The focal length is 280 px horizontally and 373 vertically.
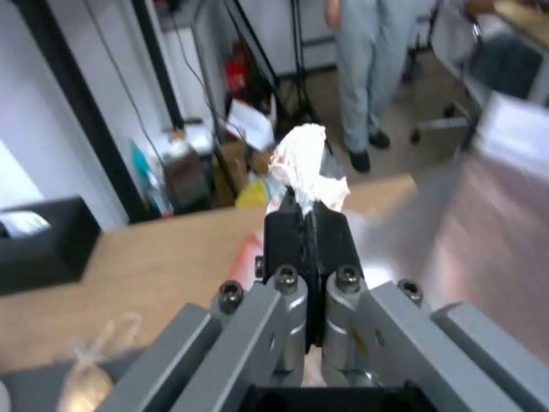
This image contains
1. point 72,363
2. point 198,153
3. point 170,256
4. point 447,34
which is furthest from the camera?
point 447,34

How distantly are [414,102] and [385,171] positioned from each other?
0.767 metres

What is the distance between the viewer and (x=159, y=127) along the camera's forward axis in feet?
3.985

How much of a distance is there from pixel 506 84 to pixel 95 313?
5.430 feet

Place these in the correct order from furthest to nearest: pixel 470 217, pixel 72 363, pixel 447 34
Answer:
pixel 447 34 > pixel 72 363 > pixel 470 217

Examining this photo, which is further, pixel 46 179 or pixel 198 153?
pixel 198 153

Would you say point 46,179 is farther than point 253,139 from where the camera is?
No

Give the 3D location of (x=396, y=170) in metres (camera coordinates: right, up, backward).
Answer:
(0.821, 0.188, -1.900)

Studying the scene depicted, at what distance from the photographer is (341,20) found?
1382 millimetres

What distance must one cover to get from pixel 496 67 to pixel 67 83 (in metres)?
1.649

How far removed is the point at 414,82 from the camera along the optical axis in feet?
8.191

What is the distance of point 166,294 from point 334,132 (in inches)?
71.52

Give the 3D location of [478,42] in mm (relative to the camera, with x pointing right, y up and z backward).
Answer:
(992, 606, -1347)

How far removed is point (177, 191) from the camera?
96.3 cm

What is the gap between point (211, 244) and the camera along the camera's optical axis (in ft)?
2.074

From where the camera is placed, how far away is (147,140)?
1.094 m

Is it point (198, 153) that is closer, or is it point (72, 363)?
point (72, 363)

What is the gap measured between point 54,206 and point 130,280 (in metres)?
0.232

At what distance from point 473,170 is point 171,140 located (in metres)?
1.097

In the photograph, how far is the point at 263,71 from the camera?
2.577 meters

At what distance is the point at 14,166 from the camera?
0.590 metres

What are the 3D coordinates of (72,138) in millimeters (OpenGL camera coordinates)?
(-550, 140, -742)

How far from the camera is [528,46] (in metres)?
1.094
